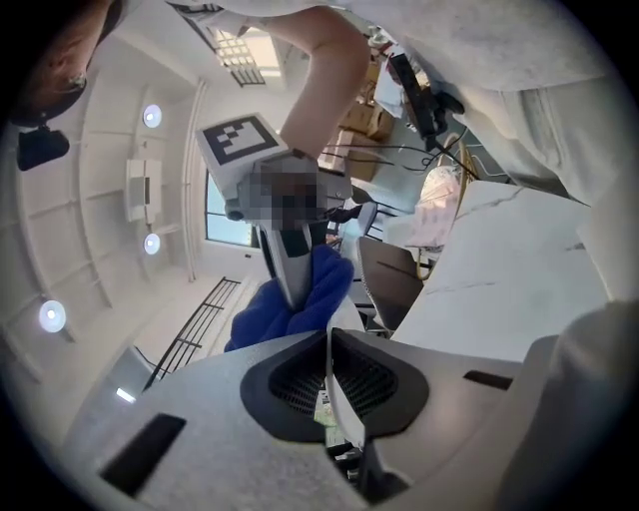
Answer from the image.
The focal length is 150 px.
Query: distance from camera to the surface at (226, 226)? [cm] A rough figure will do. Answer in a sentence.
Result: Relative to the camera, the surface at (226, 226) sits at a depth of 433 cm.
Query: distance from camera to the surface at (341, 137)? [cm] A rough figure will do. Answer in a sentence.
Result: Relative to the camera, the surface at (341, 137) sits at a depth of 225 cm.
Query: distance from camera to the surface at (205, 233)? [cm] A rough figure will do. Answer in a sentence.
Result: Relative to the camera, the surface at (205, 233) sits at a depth of 426 cm.
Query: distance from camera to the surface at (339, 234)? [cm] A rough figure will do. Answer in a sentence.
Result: Relative to the camera, the surface at (339, 234) sits at a depth of 434 cm.
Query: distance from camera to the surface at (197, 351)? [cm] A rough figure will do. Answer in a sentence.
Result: Relative to the camera, the surface at (197, 351) sits at a depth of 234 cm.
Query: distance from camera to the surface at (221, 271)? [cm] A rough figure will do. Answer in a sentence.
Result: Relative to the camera, the surface at (221, 271) sits at a depth of 460 cm.
